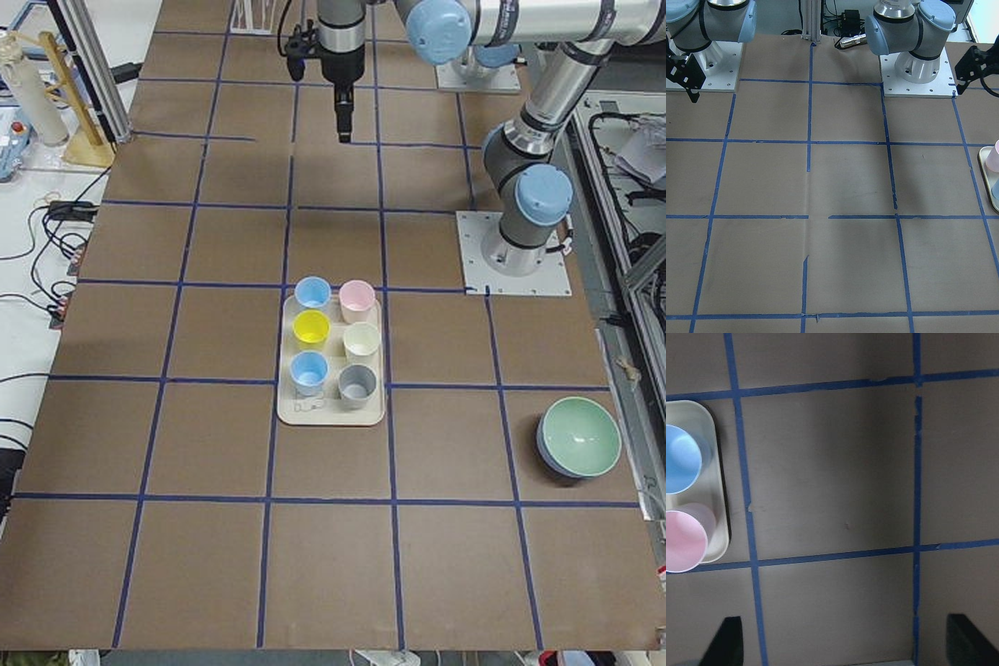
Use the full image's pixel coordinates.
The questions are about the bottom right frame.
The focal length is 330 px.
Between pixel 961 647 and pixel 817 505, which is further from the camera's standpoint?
pixel 817 505

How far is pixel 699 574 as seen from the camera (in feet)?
1.572

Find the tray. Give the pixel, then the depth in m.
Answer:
(721, 494), 0.448 m

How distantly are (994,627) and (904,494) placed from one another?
10.86 inches

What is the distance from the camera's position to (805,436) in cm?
44.9

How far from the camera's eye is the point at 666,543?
0.401 m

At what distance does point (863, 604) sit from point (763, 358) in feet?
1.243

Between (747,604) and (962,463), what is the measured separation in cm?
37.5

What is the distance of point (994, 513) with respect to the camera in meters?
0.503

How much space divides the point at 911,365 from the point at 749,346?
8.23 inches

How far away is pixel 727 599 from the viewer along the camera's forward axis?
0.493 metres

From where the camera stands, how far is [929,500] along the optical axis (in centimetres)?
48.8

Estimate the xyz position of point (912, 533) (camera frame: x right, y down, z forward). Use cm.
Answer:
(11.8, 5.0, 49.8)

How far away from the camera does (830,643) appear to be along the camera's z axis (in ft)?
1.734

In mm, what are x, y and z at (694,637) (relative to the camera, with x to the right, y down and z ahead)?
(-212, 212, 502)

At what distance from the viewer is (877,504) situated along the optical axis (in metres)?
0.482

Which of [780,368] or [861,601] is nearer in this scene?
[780,368]

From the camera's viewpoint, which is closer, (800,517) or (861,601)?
(800,517)
